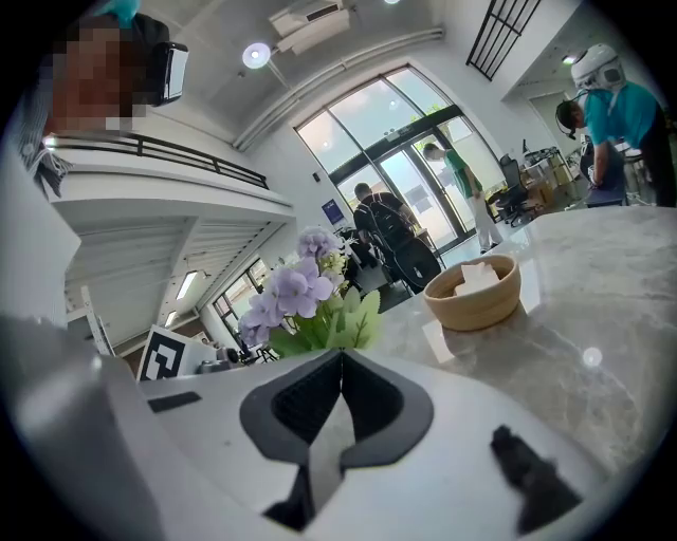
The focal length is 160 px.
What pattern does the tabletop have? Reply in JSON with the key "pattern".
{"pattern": "marbled"}

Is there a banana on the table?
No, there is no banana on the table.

Depth of the wooden bowl at column 474, row 296 from the viewer? Use a full sentence.
The depth at the wooden bowl at column 474, row 296 is 0.25 meters.

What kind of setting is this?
A bright, high-ceilinged indoor workspace

How far is the spot at column 378, row 180 to the wooden bowl at column 474, row 296? Use a full sentence.
The distance of the spot at column 378, row 180 from the wooden bowl at column 474, row 296 is about 3.63 meters.

